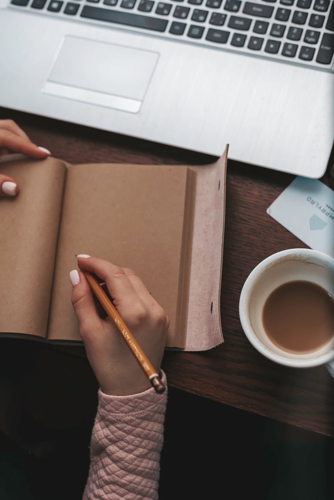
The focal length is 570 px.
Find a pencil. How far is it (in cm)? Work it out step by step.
Position in the image: (125, 332)
Opposite edges: (81, 269), (162, 391)
Span in pixels = √((162 - 81)² + (391 - 269)²) = 146 px
Actual span ≈ 11.6 cm
Distance from the camera = focal length × actual span / span in pixels = 570 × 11.6 / 146 = 45.3 cm
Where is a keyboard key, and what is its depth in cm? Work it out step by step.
Position in the image: (124, 18)
Opposite edges: (53, 0), (166, 26)
Span in pixels = √((166 - 53)² + (26 - 0)²) = 116 px
Actual span ≈ 12.6 cm
Distance from the camera = focal length × actual span / span in pixels = 570 × 12.6 / 116 = 61.9 cm
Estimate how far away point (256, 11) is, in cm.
58.9
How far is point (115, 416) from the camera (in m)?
0.495
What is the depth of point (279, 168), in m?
0.560
